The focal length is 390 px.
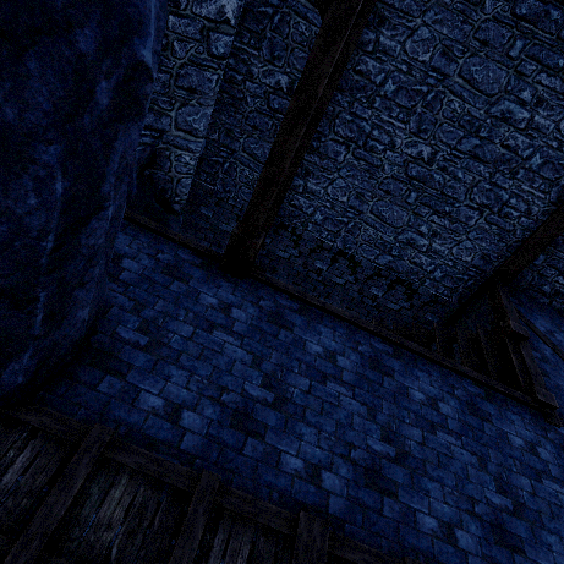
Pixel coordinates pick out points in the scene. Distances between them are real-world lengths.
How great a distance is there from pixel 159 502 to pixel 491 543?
11.1 ft

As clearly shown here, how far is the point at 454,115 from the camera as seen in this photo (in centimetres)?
670

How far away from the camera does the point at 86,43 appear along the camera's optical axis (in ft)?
8.58

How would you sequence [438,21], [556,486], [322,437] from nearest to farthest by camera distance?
[322,437]
[556,486]
[438,21]

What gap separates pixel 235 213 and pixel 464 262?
5.21m

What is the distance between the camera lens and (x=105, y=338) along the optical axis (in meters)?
4.17

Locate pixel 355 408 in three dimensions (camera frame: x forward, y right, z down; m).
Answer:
(4.78, 0.87, 1.46)

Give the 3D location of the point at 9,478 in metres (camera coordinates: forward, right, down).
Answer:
(3.11, -2.03, 1.45)

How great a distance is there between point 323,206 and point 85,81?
6.13 m

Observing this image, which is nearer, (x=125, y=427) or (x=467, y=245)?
(x=125, y=427)

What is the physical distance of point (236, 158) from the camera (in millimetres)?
8121

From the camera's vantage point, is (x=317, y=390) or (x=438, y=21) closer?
(x=317, y=390)

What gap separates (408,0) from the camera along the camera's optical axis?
19.0 feet

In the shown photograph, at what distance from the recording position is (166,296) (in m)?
4.83

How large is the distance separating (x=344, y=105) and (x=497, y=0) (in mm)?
2773

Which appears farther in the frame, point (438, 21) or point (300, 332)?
point (438, 21)

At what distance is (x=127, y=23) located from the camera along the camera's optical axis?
278 centimetres

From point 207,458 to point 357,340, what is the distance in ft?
8.67

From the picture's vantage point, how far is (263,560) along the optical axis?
3.39 m

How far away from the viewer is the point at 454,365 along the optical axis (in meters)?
5.88

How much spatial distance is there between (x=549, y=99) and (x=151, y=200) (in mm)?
7123

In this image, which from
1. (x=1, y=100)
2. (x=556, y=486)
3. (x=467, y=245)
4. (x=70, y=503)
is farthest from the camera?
(x=467, y=245)

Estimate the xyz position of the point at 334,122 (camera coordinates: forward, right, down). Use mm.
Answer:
(7228, 1017, -3068)
